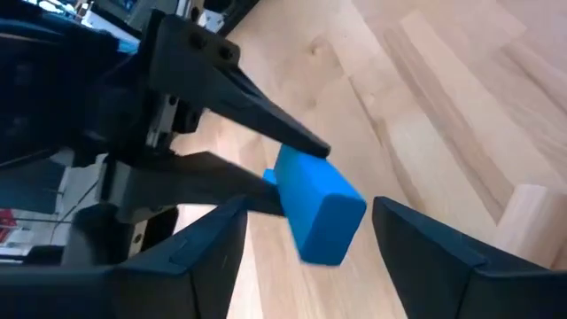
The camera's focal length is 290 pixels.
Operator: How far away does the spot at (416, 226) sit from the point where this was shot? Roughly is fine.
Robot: 8 cm
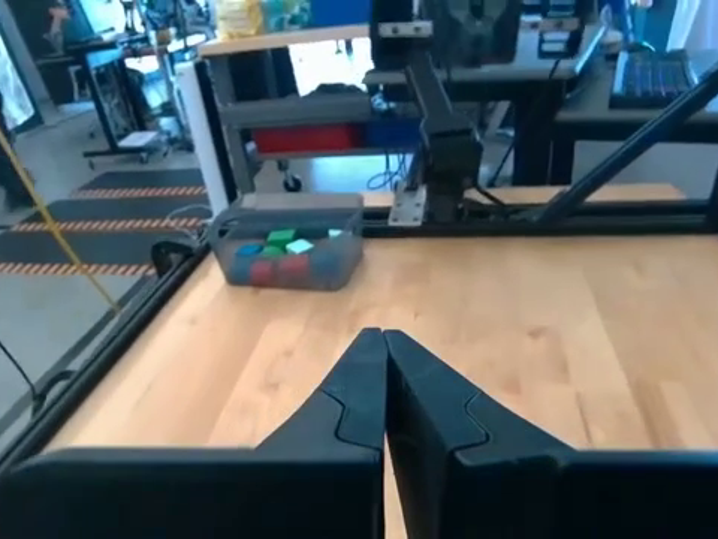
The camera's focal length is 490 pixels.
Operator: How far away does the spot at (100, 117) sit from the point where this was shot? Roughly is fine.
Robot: 423 cm
